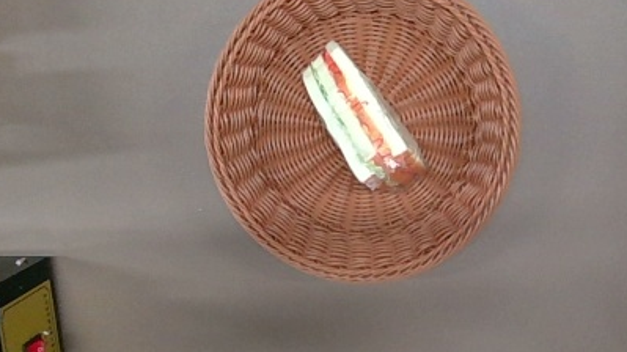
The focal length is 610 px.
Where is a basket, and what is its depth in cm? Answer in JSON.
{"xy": [250, 168], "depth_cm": 61.0}
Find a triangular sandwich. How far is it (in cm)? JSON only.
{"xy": [362, 118], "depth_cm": 51.5}
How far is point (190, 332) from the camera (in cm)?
68.4
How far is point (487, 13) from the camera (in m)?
0.588
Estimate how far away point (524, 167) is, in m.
0.624
